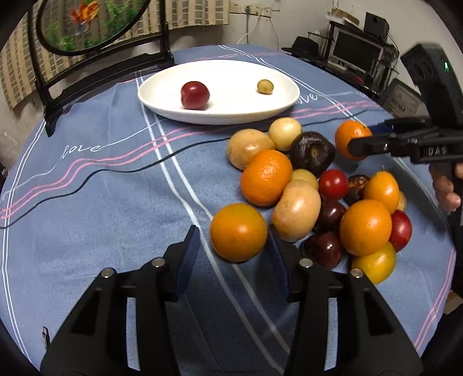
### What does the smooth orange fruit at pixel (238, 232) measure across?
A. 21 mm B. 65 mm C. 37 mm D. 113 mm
C.

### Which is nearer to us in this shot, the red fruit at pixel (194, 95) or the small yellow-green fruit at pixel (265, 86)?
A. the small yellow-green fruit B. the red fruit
B.

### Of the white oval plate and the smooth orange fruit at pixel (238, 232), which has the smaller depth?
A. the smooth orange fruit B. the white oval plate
A.

